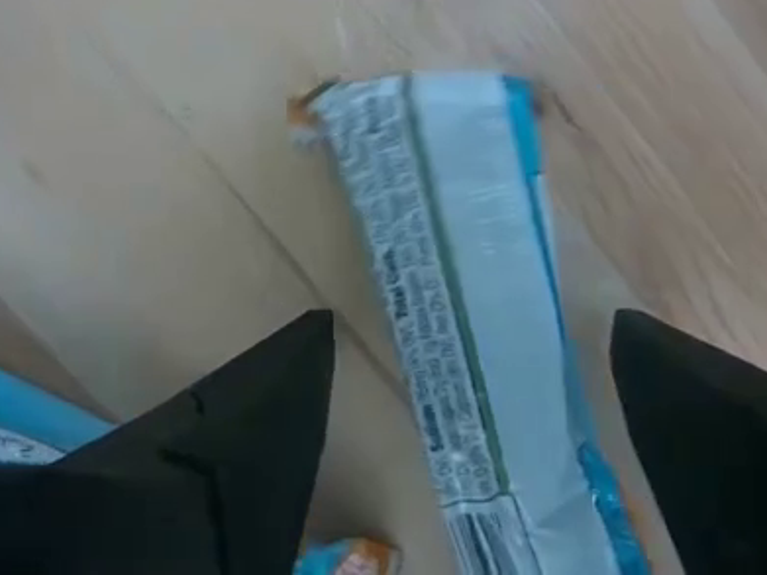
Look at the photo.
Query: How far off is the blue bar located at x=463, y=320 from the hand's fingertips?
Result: ~12 millimeters
